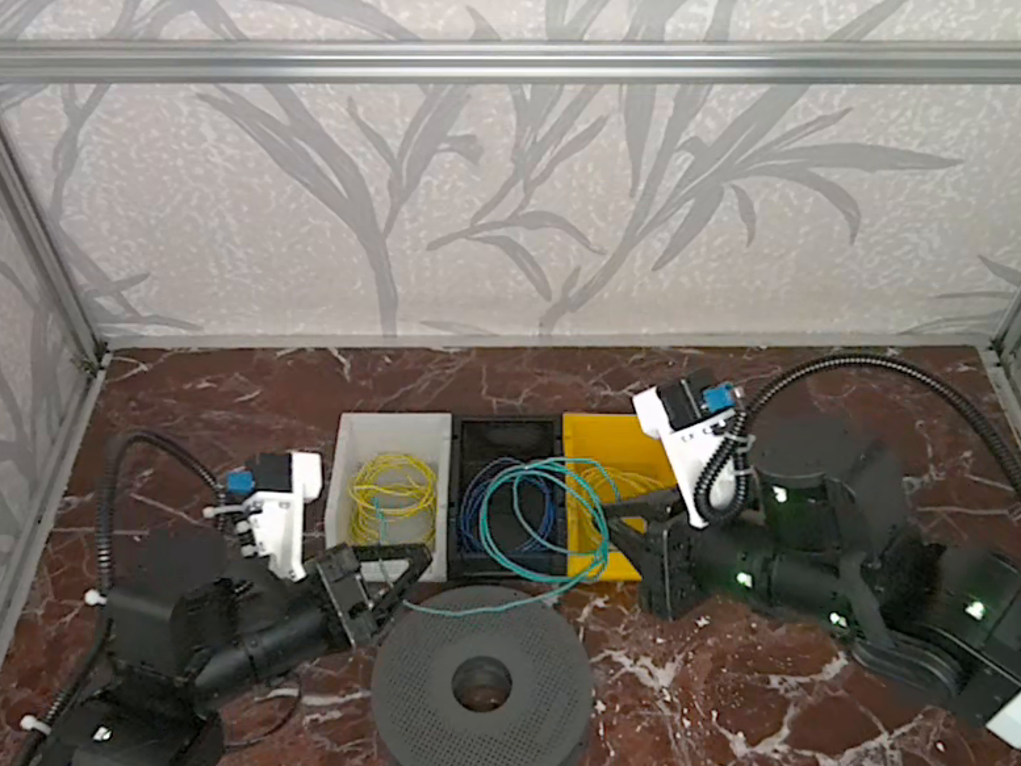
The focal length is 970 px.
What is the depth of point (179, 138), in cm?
105.7
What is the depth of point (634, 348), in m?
1.241
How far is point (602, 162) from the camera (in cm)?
108.8
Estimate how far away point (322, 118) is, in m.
1.042
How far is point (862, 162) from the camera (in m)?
1.092
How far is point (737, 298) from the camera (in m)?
1.241
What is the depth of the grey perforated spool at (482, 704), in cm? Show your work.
Edge pixels: (373, 704), (591, 704)
Actual size ≈ 19.5 cm
Size in pixels = 591 − 373 = 218 px
Distance from the camera = focal length × actual size / size in pixels = 970 × 19.5 / 218 = 86.8 cm
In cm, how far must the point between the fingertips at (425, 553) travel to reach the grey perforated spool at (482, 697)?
27.1
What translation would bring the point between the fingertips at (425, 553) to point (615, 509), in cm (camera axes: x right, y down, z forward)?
13.5, -3.7, -5.2
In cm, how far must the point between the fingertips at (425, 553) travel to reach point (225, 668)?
17.2
